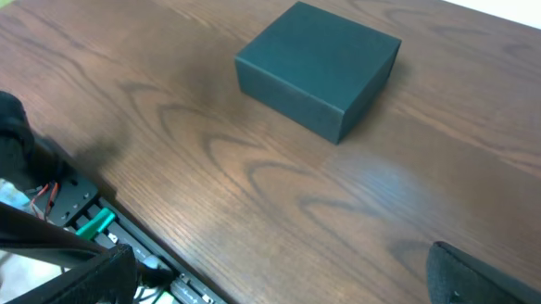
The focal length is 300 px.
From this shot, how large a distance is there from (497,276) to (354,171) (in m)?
0.39

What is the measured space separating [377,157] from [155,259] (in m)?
0.34

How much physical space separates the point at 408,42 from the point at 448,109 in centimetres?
17.4

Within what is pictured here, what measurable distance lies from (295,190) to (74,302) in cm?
38.2

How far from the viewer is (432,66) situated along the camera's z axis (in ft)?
1.80

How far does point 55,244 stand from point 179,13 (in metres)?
0.61

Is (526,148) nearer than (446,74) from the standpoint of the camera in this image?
Yes

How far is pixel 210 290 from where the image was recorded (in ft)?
1.19

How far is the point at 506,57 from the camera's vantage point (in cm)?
54.8

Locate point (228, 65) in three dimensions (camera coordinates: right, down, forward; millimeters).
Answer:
(-81, -168, 587)

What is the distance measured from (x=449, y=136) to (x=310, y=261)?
0.974 feet

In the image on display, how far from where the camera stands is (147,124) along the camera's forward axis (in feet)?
1.72

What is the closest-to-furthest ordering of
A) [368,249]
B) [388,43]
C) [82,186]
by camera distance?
[368,249] < [82,186] < [388,43]

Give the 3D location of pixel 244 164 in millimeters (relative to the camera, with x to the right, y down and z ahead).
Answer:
(-41, 20, 470)

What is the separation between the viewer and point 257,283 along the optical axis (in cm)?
37.8

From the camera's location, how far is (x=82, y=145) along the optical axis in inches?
20.15

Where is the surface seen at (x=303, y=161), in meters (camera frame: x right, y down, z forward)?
(0.051, 0.015, 0.464)

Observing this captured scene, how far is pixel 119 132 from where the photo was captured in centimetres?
52.2

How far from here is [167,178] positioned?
467 mm

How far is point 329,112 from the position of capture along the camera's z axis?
42.3cm

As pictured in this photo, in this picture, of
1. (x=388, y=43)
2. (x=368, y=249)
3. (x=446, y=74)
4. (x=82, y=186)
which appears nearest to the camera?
(x=368, y=249)
